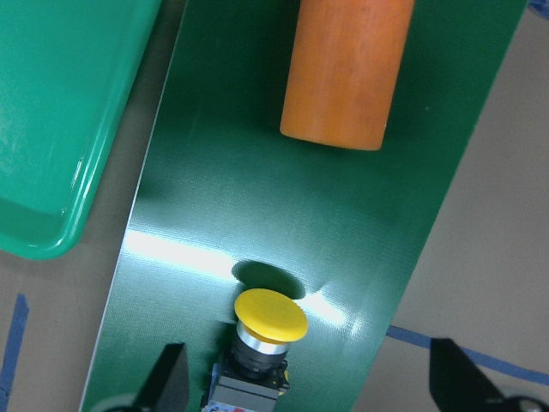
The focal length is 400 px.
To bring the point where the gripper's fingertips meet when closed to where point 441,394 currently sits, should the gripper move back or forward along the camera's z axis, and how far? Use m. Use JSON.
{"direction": "back", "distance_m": 0.025}

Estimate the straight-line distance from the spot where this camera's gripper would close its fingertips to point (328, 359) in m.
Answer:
0.072

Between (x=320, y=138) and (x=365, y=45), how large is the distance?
0.124 ft

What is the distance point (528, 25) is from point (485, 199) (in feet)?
0.387

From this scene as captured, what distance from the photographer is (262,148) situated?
19.5 cm

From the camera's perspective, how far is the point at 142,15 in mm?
211

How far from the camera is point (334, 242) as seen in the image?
0.684 feet

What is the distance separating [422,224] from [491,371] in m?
0.196

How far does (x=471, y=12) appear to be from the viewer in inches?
7.31

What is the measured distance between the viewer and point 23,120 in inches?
9.61

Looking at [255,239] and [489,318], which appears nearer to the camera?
[255,239]

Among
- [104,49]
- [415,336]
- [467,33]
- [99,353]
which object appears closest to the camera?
[467,33]

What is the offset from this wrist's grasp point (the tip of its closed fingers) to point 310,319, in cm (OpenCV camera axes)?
(0.7, 0.4, 5.8)

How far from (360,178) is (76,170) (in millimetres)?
177

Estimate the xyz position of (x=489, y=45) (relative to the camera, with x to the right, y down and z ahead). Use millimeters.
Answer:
(101, -77, 189)

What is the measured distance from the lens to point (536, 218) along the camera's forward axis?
0.293 m

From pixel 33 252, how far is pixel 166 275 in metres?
0.099

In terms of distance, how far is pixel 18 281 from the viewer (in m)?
0.272

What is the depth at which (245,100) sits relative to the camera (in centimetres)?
18.9

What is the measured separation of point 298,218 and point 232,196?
36mm

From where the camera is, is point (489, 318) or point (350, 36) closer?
point (350, 36)

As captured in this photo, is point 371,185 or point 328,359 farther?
point 328,359

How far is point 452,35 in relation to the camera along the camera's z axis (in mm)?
188

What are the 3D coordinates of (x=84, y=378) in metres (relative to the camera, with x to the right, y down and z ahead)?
(-0.142, 0.128, 0.294)

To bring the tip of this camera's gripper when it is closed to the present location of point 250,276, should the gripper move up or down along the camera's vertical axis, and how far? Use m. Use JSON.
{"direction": "up", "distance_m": 0.020}

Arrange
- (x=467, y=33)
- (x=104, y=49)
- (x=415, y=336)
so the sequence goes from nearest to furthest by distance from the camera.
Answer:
1. (x=467, y=33)
2. (x=104, y=49)
3. (x=415, y=336)

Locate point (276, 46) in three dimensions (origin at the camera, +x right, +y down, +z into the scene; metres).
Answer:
(0.000, -0.074, 0.185)
